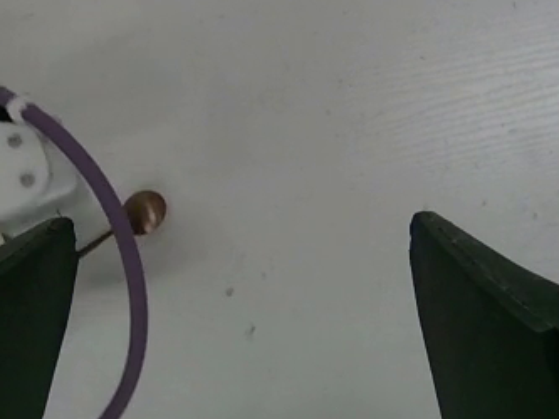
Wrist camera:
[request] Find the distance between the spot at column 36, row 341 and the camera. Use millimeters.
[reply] 125 mm.
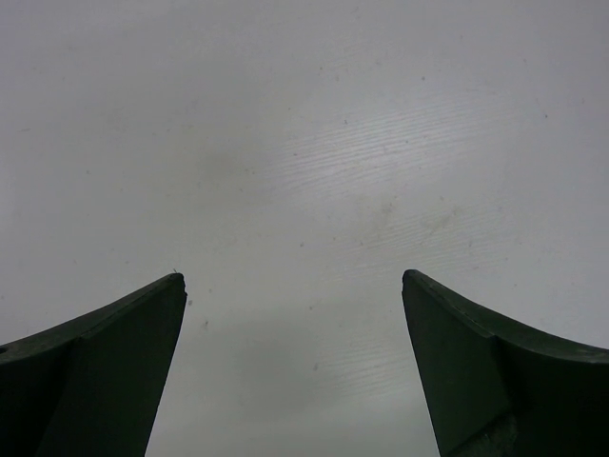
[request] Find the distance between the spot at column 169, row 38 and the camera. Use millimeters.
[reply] 382 mm.
